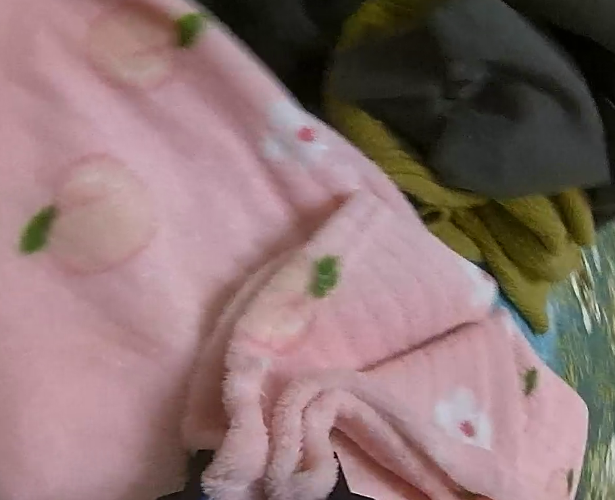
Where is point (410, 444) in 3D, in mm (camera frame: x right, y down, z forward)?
(40, 69, 133)

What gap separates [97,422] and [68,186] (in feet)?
0.265

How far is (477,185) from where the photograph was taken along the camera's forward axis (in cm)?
21.1

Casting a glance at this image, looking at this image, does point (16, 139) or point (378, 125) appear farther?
point (378, 125)

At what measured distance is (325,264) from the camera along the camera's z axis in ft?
0.483

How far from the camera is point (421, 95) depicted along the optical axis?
198 mm

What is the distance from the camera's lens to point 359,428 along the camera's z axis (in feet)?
0.421

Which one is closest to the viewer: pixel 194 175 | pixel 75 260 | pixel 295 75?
pixel 75 260

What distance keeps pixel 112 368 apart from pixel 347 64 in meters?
0.190

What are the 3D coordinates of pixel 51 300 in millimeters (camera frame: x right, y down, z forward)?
(-82, 12, 111)

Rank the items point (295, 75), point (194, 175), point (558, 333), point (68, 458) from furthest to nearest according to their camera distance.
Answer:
point (558, 333)
point (295, 75)
point (194, 175)
point (68, 458)

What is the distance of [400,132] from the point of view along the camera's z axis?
8.55 inches

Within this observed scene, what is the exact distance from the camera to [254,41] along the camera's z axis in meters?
0.226

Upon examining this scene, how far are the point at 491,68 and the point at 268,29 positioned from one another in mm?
127

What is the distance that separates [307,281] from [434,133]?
0.396 ft

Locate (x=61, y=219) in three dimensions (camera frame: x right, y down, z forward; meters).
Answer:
(-0.081, -0.014, 0.118)

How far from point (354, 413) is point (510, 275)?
0.246m

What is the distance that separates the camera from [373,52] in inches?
7.97

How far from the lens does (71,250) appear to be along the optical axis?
0.117m

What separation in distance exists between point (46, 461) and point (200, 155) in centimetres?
12.4

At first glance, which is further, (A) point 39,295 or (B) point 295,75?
(B) point 295,75

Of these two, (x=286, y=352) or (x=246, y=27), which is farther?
(x=246, y=27)

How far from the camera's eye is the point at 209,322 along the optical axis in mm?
135
